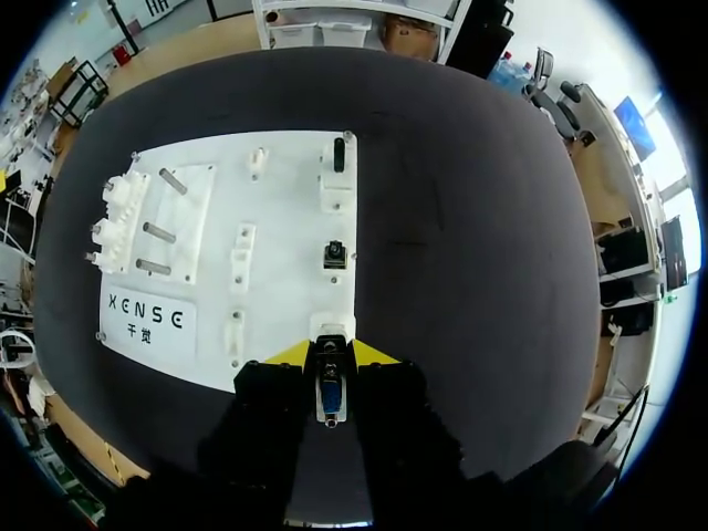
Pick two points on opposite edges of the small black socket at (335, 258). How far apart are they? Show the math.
Physical span ≈ 2.1 cm
Endpoints: (335, 240), (335, 269)
Span in pixels = 269 − 240 = 29 px
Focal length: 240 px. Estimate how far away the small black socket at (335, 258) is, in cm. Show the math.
Distance = focal length × physical span ÷ span in pixels = 240 × 2.1 ÷ 29 = 17.4 cm
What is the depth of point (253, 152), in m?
0.192
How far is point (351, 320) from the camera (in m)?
0.182
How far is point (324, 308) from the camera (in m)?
0.182
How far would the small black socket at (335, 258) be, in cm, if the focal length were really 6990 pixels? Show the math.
Distance = focal length × physical span ÷ span in pixels = 6990 × 2.1 ÷ 29 = 506.2 cm
